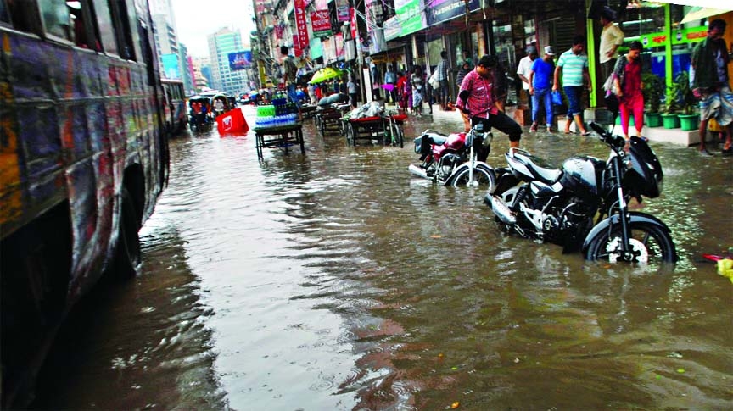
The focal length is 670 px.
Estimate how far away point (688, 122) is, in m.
11.141
